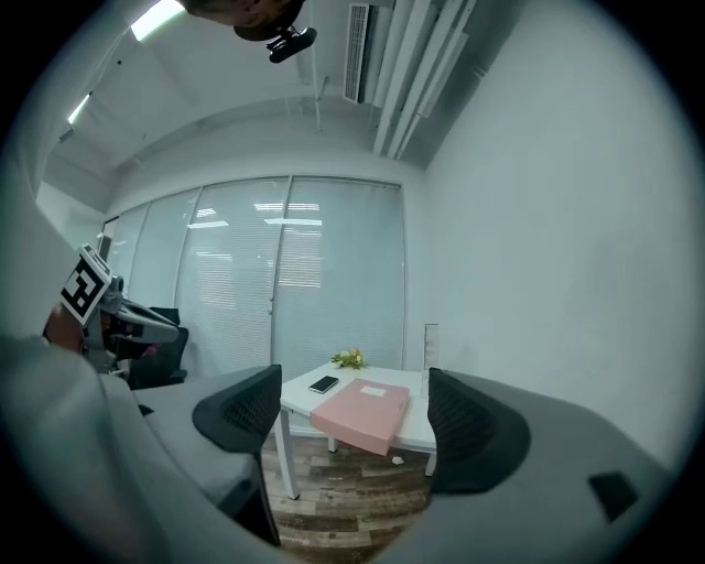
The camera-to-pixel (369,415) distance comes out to 0.41 metres.
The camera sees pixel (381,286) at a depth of 1.39 metres.
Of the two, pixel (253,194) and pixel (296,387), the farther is pixel (253,194).
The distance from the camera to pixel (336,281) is 1.35 metres.
